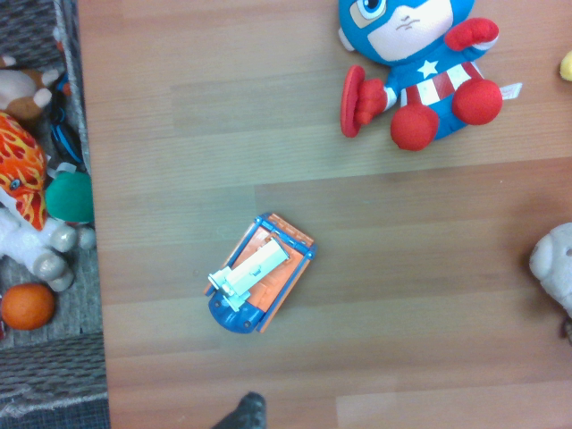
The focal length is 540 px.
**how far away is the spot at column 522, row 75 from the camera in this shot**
42.0 cm

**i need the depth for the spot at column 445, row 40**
36.9 cm

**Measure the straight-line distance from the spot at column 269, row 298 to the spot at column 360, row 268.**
8.5 cm

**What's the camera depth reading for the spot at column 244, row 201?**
42.3 cm

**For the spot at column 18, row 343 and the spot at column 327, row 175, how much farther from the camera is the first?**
45.5 cm

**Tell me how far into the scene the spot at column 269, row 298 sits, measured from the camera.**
37.5 cm

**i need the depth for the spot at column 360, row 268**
42.0 cm

